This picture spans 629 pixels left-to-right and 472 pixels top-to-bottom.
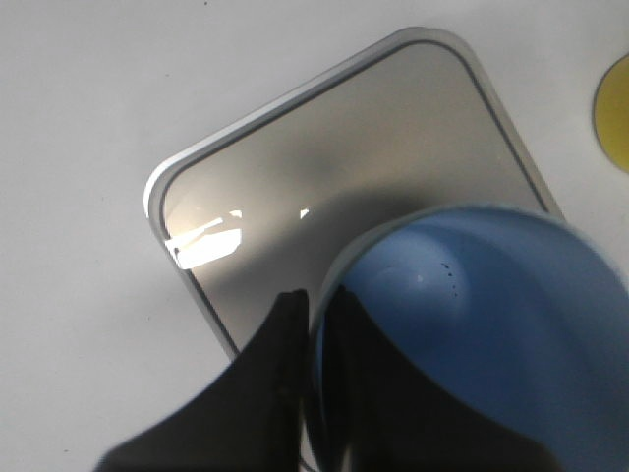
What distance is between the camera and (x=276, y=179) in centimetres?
18.1

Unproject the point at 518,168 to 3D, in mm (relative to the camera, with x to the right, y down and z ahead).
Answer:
(80, -18, 190)

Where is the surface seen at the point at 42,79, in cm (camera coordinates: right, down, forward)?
(-11.6, -5.7, 20.6)

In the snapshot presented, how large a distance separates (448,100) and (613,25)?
0.11m

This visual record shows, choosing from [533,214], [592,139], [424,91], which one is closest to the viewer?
[533,214]

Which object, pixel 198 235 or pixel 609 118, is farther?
pixel 609 118

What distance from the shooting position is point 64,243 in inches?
8.22

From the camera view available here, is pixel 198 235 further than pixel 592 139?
No

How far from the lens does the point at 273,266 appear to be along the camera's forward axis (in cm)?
18.2

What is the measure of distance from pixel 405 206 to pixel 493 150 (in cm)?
4.1

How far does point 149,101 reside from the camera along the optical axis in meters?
0.21

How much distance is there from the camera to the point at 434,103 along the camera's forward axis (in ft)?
0.61

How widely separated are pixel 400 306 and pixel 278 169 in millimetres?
72

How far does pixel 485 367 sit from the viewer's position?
167 millimetres

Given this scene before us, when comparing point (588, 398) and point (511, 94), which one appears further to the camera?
point (511, 94)

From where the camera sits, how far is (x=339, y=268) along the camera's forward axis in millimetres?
179

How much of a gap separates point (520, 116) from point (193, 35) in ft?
0.50

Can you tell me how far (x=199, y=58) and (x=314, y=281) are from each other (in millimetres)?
110

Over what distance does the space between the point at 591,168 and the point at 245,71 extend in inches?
6.60

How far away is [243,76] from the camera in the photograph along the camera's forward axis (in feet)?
0.70

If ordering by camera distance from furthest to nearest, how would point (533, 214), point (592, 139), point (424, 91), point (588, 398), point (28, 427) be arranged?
point (592, 139)
point (28, 427)
point (424, 91)
point (533, 214)
point (588, 398)

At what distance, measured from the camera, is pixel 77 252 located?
0.21 metres

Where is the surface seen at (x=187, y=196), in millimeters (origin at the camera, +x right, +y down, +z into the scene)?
(-47, -7, 179)
